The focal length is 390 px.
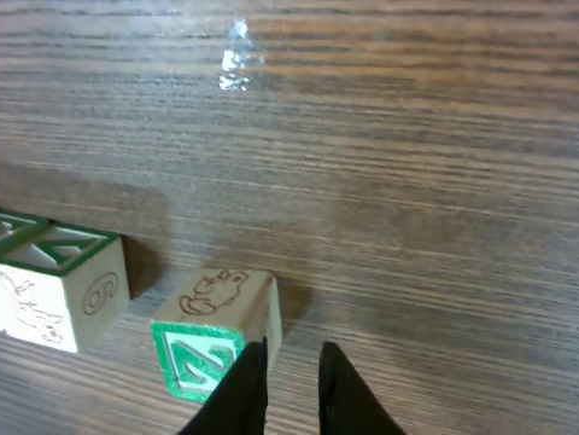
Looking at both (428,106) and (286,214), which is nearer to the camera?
(428,106)

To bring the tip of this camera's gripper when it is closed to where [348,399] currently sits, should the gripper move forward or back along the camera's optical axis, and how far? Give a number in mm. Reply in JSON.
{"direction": "back", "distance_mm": 30}

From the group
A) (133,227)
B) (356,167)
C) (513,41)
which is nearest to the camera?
(513,41)

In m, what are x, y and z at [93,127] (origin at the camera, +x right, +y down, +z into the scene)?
(-0.063, -0.029, 0.126)

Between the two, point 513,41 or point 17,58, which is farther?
point 17,58

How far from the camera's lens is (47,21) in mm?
115

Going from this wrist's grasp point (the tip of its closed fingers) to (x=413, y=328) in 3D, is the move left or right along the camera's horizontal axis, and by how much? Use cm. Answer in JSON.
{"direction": "right", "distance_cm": 3.9}

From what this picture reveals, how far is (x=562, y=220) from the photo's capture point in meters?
0.10

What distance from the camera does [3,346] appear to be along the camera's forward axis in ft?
0.62

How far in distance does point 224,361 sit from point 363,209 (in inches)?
2.30

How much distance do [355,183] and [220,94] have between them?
0.149 feet

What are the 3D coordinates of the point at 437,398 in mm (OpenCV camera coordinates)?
(51, 62, 134)

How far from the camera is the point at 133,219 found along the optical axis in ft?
0.45

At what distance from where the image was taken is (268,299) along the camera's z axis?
0.12 m

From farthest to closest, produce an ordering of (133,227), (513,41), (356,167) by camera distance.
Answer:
1. (133,227)
2. (356,167)
3. (513,41)

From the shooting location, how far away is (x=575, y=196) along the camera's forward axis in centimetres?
9.7

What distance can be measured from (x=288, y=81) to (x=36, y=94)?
0.09 metres

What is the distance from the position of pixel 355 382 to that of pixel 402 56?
0.246 feet

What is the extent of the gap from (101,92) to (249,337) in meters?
0.09

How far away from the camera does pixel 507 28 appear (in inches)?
3.43

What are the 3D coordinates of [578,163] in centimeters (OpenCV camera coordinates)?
(7.1, -1.3, 9.4)

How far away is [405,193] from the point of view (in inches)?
4.25

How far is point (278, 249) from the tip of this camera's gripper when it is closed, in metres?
0.04

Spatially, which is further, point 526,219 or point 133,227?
point 133,227

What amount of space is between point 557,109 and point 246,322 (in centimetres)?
9.4

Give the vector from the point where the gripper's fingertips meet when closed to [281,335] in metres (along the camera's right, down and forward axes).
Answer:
(-0.003, 0.007, 0.043)

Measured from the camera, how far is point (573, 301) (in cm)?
10.8
